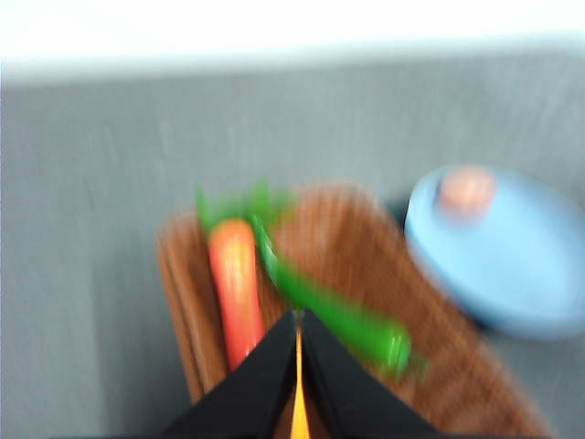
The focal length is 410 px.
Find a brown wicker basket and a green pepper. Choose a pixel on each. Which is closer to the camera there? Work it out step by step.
Brown wicker basket: at (338, 235), depth ≈ 40.9 cm
Green pepper: at (378, 338), depth ≈ 32.1 cm
Comparison: 32.1 < 40.9
Answer: green pepper
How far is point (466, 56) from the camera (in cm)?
90.3
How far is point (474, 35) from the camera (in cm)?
88.9
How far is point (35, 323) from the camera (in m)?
0.342
